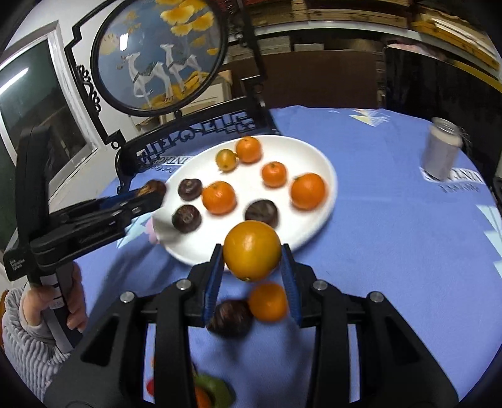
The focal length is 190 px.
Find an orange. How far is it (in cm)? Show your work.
Position in the image: (252, 250)
Opposite edges: (231, 270), (273, 229)
Span in pixels = sqrt((273 - 231)**2 + (270 - 229)**2) = 59 px
Real span ~ 3.7 cm
Distance = focal length * real span / span in pixels = 190 * 3.7 / 59 = 11.9 cm
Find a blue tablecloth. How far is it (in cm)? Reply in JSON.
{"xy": [392, 251], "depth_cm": 16.5}
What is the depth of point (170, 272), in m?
0.21
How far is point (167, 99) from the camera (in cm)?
33.7
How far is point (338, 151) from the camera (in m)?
0.31
